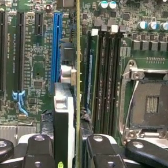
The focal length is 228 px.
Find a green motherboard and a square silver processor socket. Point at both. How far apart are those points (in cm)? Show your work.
Green motherboard: at (25, 82), depth ≈ 26.2 cm
Square silver processor socket: at (155, 102), depth ≈ 26.5 cm
Difference across the image ≈ 15.4 cm
Depth difference = 26.5 - 26.2 = 0.3 cm
Distance = √(difference across the image² + depth difference²) = √(15.4² + 0.3²) = 15.4 cm
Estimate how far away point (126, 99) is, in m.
0.264
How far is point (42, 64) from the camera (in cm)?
26.1
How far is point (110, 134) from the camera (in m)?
0.267
